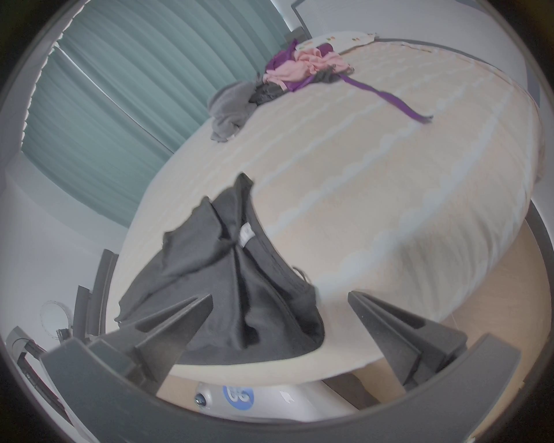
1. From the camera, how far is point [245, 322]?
11.5 cm
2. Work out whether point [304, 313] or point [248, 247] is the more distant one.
point [248, 247]
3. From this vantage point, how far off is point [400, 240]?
9.5 cm
